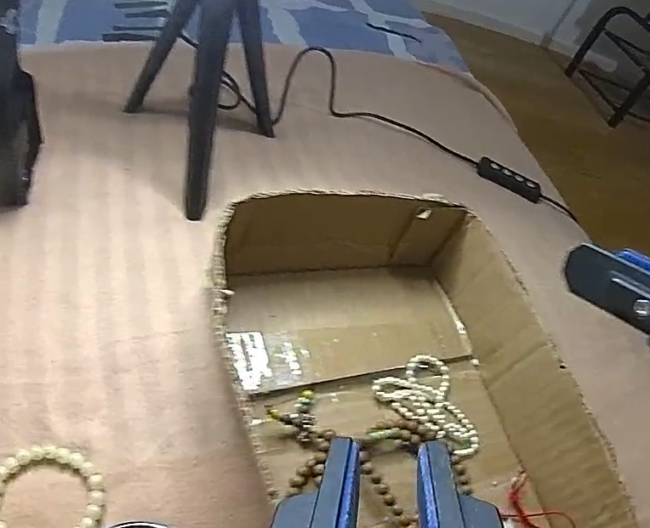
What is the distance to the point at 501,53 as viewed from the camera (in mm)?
1687

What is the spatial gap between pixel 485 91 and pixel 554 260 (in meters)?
0.28

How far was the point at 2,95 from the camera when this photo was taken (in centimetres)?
25.5

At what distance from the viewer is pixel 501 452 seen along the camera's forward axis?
28.8 cm

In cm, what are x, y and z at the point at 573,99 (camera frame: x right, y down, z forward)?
(84.6, -59.9, 163.2)

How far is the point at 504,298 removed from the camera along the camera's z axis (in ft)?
1.01

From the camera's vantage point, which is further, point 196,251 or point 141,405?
point 196,251

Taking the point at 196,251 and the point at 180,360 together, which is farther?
the point at 196,251

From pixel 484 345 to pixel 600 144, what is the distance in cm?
144.6

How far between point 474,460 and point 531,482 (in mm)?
41

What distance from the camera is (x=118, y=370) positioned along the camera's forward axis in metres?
0.26

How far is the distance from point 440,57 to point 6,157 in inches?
22.15

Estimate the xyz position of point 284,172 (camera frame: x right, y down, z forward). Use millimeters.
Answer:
(-32, -71, 404)

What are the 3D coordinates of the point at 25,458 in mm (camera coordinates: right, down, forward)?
(-150, 89, 214)

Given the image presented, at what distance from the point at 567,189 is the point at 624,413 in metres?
1.00

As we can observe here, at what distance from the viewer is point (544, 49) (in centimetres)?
188.5

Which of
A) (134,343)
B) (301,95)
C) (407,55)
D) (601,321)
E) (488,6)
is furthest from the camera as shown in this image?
(488,6)

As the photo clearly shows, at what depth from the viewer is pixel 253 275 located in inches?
12.46

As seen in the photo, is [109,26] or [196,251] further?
[109,26]

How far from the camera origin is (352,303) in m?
0.33

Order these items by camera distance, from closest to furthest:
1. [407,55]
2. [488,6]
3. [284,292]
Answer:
[284,292] → [407,55] → [488,6]

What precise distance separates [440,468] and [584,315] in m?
0.35

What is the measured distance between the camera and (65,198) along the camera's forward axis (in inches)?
12.83
